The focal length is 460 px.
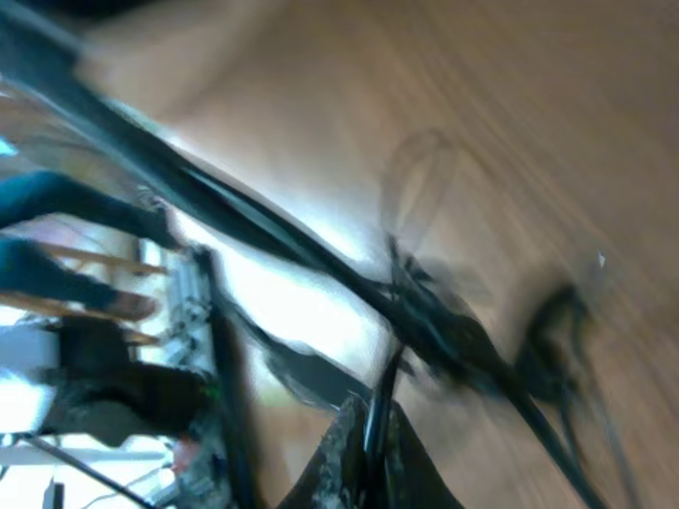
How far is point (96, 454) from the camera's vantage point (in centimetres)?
36.1

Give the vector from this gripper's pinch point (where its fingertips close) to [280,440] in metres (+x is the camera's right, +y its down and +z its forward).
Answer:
(-0.058, 0.128, 0.311)

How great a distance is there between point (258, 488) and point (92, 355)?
0.175 m

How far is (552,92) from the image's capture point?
0.355 meters

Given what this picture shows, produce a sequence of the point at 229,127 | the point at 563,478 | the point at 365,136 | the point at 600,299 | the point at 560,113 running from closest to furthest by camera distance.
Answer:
the point at 563,478 < the point at 600,299 < the point at 560,113 < the point at 365,136 < the point at 229,127

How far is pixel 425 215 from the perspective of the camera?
1.286ft

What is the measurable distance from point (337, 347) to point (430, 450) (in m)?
0.121

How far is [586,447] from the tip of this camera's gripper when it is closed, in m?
0.229

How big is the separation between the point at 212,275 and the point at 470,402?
1.145 feet

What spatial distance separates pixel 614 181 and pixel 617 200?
1.4 centimetres

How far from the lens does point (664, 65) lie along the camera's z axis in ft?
1.003

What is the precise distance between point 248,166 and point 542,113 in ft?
1.204

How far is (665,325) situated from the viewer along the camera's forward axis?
254mm

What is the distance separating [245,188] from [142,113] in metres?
0.344

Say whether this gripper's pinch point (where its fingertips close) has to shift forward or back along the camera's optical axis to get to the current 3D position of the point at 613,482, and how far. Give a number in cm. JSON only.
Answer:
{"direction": "forward", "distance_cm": 15.0}

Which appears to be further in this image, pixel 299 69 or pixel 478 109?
pixel 299 69

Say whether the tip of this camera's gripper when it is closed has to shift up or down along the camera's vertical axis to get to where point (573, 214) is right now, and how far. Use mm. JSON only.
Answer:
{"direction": "up", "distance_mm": 63}

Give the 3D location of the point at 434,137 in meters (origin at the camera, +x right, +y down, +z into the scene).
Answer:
(0.088, -0.107, 0.416)

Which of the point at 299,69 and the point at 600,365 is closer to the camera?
the point at 600,365

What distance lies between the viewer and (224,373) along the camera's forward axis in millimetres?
462

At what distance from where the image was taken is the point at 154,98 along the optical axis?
783 mm

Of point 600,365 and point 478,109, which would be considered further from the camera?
point 478,109

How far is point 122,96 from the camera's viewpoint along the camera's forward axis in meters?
0.767

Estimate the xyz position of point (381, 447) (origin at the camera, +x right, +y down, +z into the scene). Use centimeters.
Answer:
(0.7, 3.0, 7.1)

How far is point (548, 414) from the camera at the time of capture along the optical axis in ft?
0.913

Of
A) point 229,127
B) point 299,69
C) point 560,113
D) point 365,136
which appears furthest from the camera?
point 229,127

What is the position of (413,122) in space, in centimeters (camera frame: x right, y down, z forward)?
(7.3, -12.8, 43.9)
